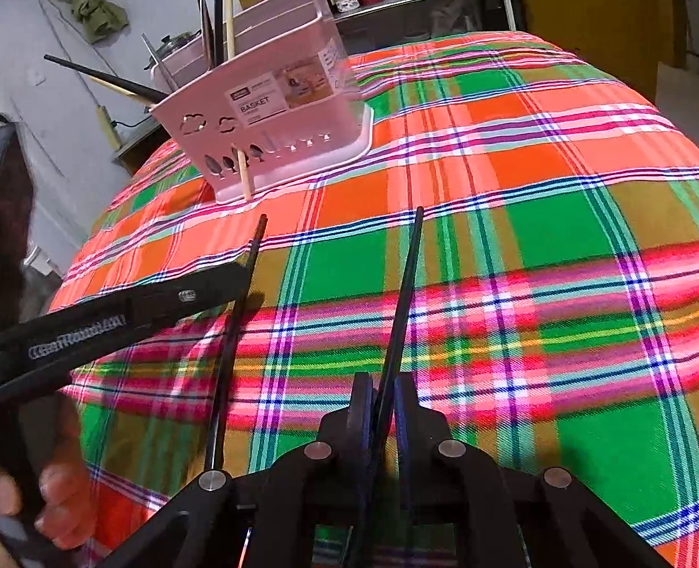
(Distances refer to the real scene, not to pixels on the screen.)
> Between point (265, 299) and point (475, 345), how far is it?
11.4 cm
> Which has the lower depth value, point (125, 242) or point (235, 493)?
point (235, 493)
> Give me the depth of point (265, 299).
18.4 cm
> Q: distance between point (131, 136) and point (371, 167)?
160.0 cm
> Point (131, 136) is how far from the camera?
125.5 cm
